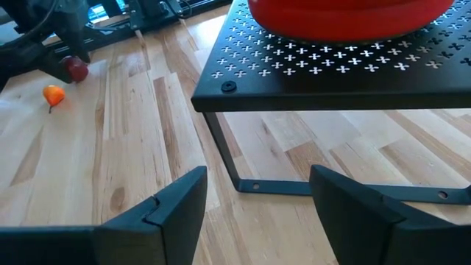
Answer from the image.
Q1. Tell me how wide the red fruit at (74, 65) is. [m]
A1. 0.03 meters.

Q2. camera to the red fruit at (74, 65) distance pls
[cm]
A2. 45 centimeters.

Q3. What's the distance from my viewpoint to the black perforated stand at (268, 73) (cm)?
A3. 15 centimeters.

